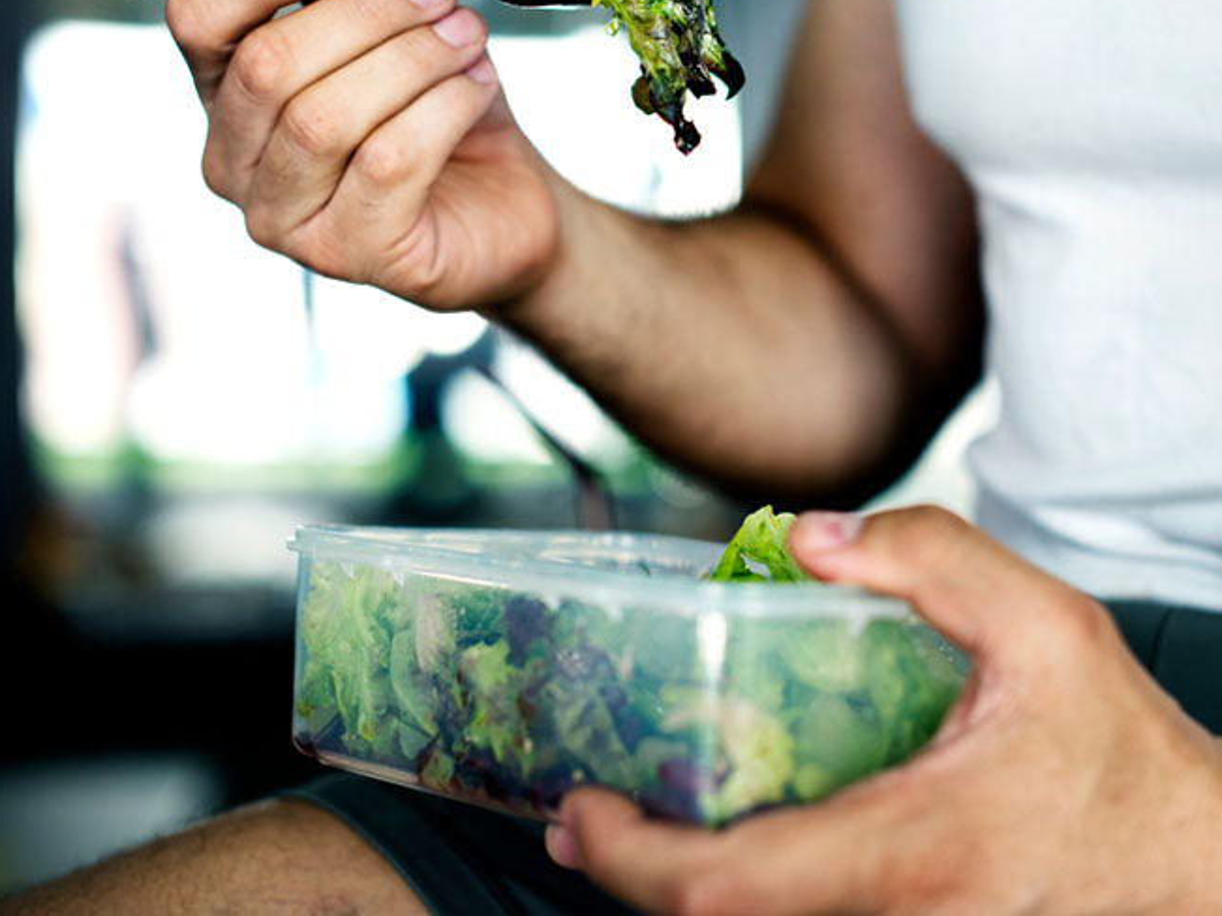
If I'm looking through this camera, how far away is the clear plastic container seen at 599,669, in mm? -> 636 mm
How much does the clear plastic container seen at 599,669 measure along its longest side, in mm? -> 174 mm
